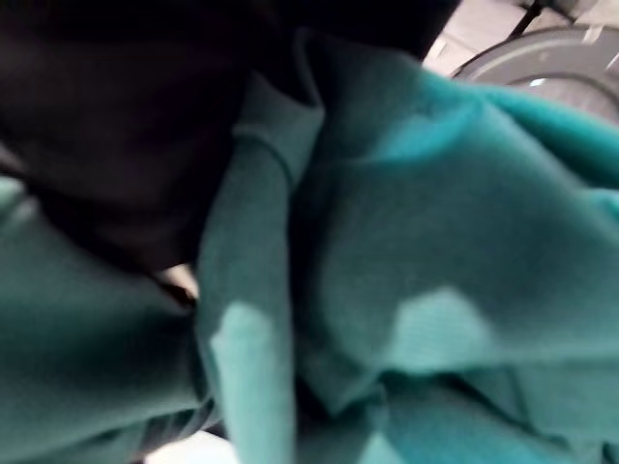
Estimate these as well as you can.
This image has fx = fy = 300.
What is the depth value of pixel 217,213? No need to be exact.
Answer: 6 cm
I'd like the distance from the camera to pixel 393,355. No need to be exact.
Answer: 7 cm
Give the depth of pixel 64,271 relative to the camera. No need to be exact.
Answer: 6 cm
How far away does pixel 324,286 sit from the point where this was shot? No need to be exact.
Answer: 7 cm
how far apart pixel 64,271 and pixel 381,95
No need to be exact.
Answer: 8 cm
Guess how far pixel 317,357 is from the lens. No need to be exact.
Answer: 7 cm
